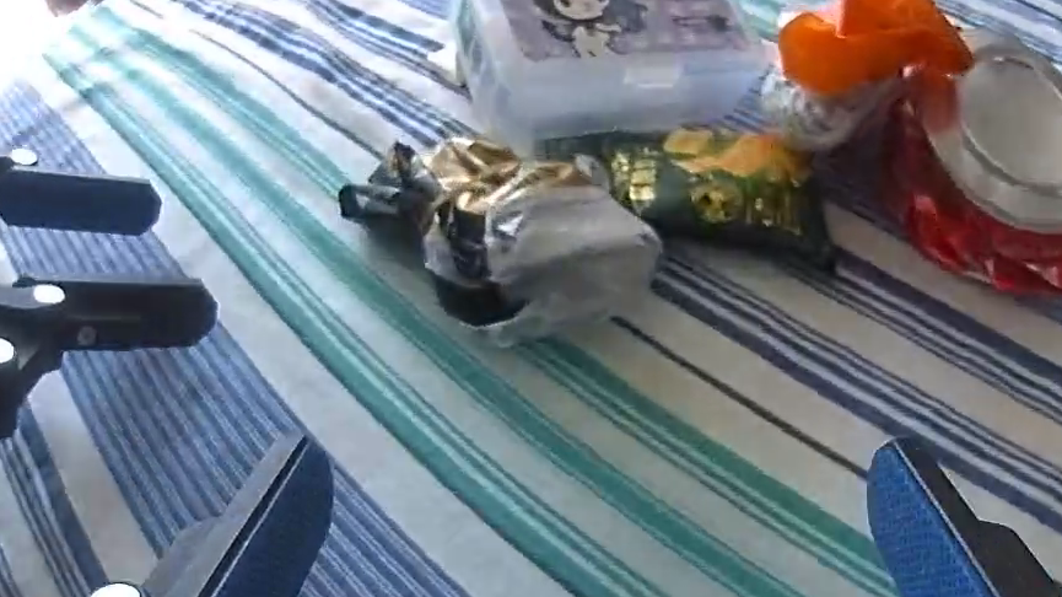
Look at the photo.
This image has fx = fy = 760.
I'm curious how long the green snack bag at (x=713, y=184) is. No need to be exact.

The maximum extent of the green snack bag at (x=713, y=184) is roughly 6 centimeters.

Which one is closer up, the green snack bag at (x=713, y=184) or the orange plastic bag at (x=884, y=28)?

Of the green snack bag at (x=713, y=184) and the orange plastic bag at (x=884, y=28), the lower depth value goes to the orange plastic bag.

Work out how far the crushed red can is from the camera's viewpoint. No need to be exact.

The range from the camera to the crushed red can is 17 centimeters.

